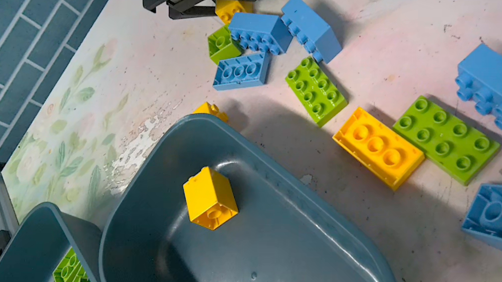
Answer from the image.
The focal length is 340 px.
How far should the jaws open to grab the green brick seen at (455, 146)?
34 mm.
The green brick seen at (455, 146) — how long is it?
62 mm.
How far should the jaws open to grab the yellow brick seen at (210, 200)?
41 mm.
Range to the green brick seen at (455, 146)?
228 mm.
camera to the yellow brick seen at (210, 200) distance pls
292 mm.
